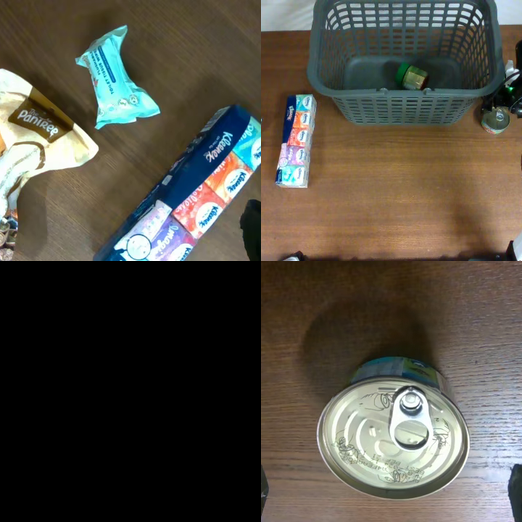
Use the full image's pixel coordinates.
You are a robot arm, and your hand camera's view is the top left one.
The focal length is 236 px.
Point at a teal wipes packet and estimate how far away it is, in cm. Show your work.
Pixel: (116, 78)
Opposite edges: (96, 40), (129, 123)
Span in the image = √((129 - 96)² + (123 - 40)²) = 89 px
Actual span ≈ 11.2 cm
Distance = focal length · actual span / span in the image = 236 · 11.2 / 89 = 29.7 cm
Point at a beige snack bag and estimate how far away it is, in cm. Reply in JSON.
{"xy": [27, 141], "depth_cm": 26.2}
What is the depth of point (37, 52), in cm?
32.2
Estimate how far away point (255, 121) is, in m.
0.30
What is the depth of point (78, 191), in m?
0.31
